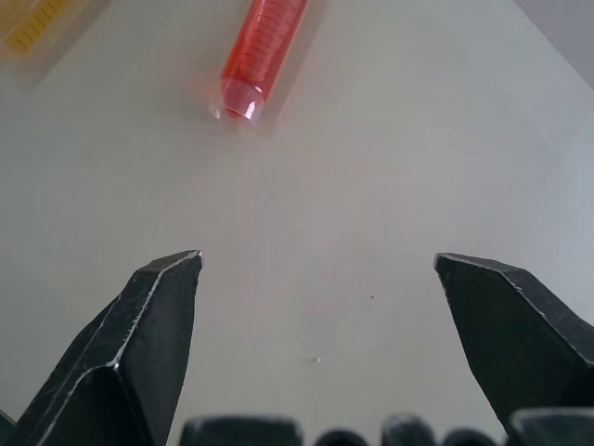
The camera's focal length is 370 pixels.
1. distance from camera to the point at (587, 343), in millimeters?
Approx. 60 mm.
2. how much deeper in the frame is the point at (290, 49) than the point at (156, 426)
Measure in millimeters.
Approx. 163 mm.
3. Depth of the point at (77, 341) from the viewer, in millimeters?
Approx. 62 mm.
4. Would you say the point at (211, 101) or the point at (190, 320) is farther from the camera?
The point at (211, 101).
